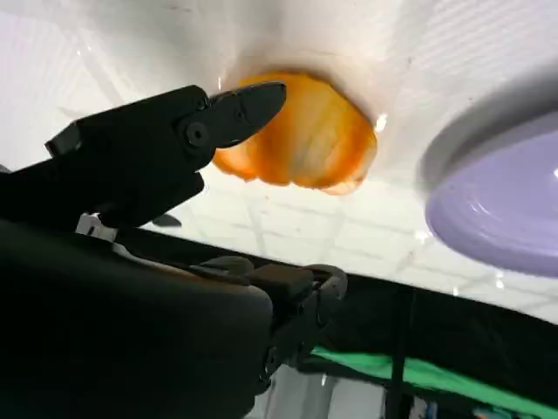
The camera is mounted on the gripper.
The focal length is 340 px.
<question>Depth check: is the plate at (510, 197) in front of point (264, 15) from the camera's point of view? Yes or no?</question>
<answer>No.</answer>
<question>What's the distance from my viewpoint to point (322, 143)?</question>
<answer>Looks like 16.7 cm.</answer>
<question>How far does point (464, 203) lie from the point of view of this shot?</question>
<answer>22.7 cm, roughly.</answer>
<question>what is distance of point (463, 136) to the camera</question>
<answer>Close to 18.2 cm.</answer>
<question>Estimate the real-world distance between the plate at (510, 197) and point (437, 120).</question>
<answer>It comes to 8.6 cm.</answer>
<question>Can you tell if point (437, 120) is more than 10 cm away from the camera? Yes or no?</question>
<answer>Yes.</answer>
